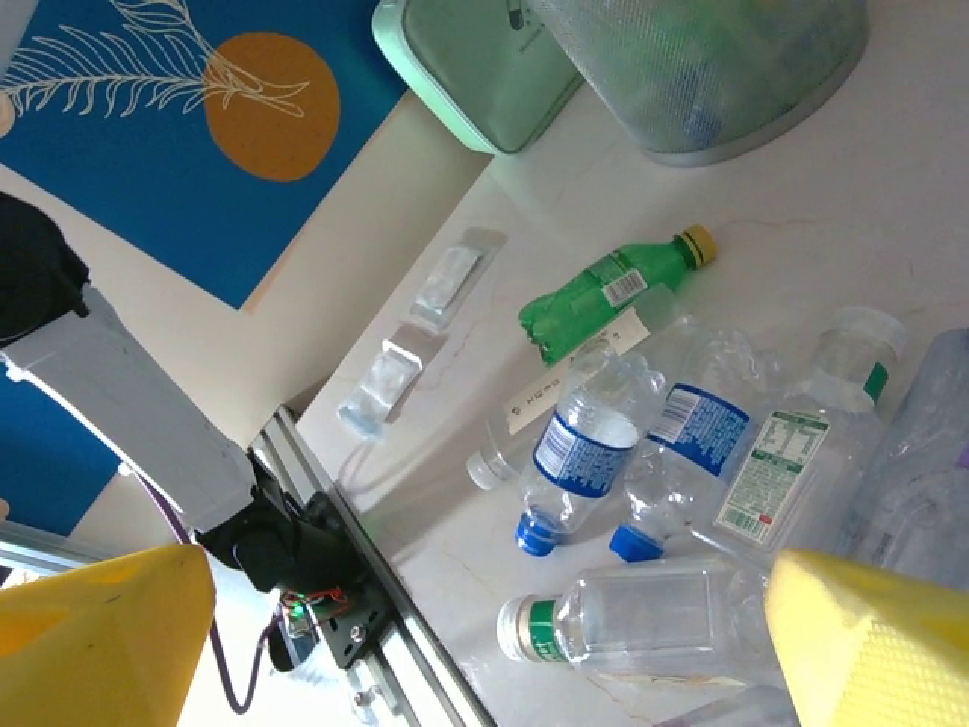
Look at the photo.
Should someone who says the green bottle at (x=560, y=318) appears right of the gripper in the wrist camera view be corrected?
No
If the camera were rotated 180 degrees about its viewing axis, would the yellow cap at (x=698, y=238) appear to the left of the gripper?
Yes
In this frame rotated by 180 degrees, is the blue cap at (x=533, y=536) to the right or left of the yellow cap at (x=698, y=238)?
Right
